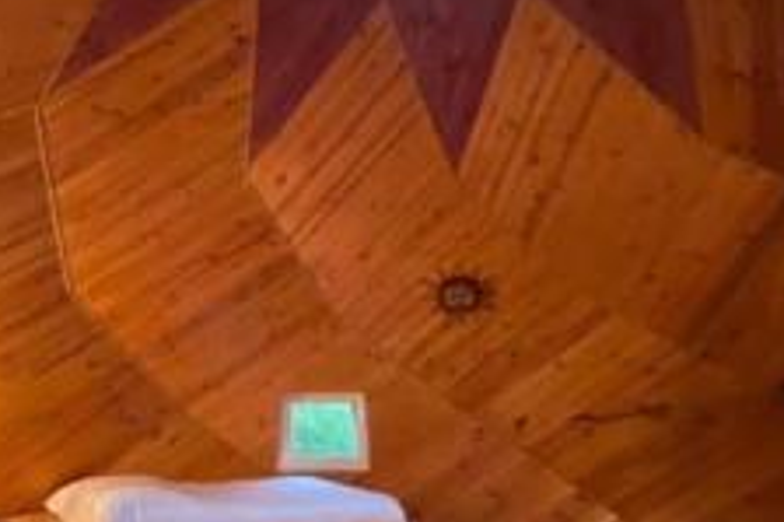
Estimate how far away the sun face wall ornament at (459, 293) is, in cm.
448.0
